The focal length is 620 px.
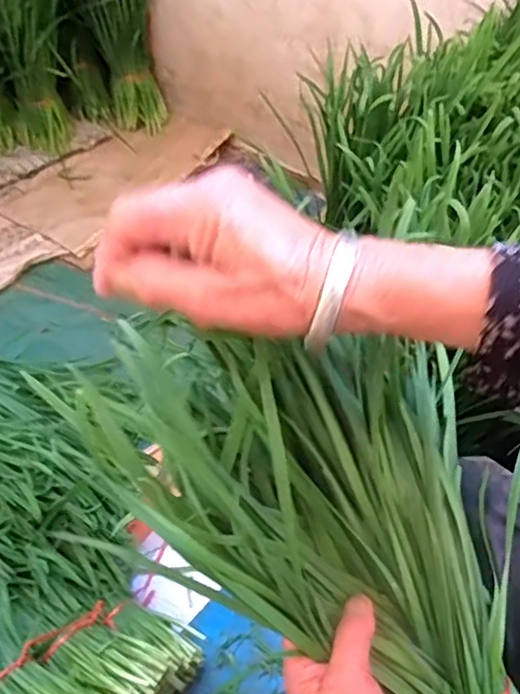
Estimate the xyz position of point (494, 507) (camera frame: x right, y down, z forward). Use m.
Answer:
(0.175, 0.120, 0.436)

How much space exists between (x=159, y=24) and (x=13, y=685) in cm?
149.0

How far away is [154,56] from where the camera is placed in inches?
67.64

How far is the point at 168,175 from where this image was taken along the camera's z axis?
1610 mm

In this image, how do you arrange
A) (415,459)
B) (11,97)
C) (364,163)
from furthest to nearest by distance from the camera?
(11,97) → (364,163) → (415,459)

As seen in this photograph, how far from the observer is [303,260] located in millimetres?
297

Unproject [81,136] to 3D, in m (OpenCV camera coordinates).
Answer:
(-0.446, -0.512, 1.780)

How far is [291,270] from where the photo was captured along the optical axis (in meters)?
0.294

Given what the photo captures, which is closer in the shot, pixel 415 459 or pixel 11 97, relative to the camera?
pixel 415 459

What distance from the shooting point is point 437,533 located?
38.5 cm

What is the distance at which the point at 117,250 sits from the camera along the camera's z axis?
31.2 cm

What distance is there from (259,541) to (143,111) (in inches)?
63.18

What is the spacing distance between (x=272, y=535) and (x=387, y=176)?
23.36 inches

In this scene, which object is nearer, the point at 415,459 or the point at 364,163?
the point at 415,459

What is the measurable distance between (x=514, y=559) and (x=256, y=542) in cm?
19.9

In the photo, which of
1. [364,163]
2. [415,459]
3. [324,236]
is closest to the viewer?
[324,236]

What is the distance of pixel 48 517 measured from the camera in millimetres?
812

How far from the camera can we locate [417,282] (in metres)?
0.290

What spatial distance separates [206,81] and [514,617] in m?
1.517

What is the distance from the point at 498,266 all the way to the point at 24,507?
27.77 inches

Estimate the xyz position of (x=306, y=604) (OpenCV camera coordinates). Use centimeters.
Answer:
(2.9, 15.8, 35.7)

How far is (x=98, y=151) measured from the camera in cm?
165.1
